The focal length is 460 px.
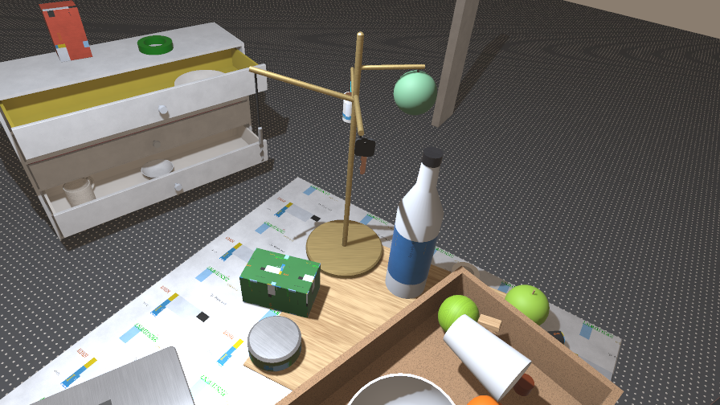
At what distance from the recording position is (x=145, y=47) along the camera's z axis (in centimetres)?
159.1

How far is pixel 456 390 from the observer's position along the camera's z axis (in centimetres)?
72.2

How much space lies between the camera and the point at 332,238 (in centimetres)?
93.6

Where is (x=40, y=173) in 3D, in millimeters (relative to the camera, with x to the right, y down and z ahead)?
(-1041, -96, 1506)

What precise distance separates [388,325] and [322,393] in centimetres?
13.8

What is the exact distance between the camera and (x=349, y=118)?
0.837 meters

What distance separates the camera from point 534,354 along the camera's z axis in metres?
0.755

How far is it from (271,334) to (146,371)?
0.626 ft

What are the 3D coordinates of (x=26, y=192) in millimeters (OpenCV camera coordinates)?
(-1348, -41, 1866)

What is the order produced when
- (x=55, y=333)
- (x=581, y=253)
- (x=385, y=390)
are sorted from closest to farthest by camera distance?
(x=385, y=390) → (x=55, y=333) → (x=581, y=253)

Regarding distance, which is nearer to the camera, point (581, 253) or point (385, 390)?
point (385, 390)

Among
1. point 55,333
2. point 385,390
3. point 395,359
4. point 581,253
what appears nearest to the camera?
point 385,390

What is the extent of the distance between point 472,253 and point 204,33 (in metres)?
1.338

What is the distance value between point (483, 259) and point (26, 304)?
157.0cm

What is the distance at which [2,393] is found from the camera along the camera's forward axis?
1262mm

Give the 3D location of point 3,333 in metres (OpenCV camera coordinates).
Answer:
(-1.077, 0.394, 1.397)

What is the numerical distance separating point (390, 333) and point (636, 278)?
4.735ft

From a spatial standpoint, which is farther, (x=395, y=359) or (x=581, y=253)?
(x=581, y=253)

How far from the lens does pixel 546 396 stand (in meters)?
0.725

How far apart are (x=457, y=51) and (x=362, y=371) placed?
1865mm

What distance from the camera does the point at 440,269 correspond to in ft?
2.994

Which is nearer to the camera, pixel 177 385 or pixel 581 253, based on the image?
pixel 177 385

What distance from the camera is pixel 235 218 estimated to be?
6.041 feet
